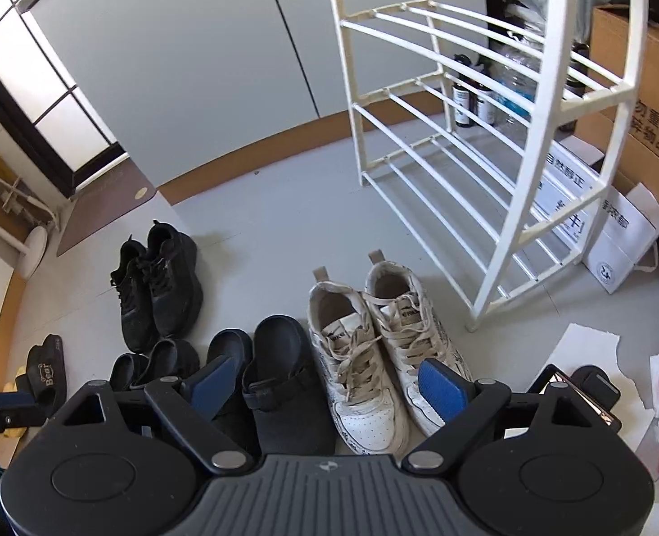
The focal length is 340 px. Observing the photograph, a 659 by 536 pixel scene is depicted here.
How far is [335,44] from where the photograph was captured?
0.635m

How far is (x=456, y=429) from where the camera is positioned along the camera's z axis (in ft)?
0.212

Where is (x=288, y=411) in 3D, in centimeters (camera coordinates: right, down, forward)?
(-5.8, 20.4, 44.4)

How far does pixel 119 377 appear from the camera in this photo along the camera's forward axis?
580mm

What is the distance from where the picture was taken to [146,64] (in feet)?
1.830

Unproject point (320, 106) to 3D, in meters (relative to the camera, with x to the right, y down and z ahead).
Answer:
(-0.022, -0.404, 0.765)

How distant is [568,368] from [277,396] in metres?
0.464

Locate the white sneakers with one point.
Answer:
(369, 356)

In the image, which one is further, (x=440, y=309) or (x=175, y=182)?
(x=175, y=182)

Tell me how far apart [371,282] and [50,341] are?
95.9 cm

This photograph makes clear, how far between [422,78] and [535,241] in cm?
39.7

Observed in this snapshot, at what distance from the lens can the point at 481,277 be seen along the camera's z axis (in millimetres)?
555

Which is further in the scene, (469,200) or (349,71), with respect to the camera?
(469,200)

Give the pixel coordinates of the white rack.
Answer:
(491, 158)

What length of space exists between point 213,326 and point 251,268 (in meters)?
0.148

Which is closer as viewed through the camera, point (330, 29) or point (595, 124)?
point (595, 124)

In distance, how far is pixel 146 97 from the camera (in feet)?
2.045

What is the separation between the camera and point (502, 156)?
0.701m

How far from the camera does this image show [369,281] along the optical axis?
0.501m
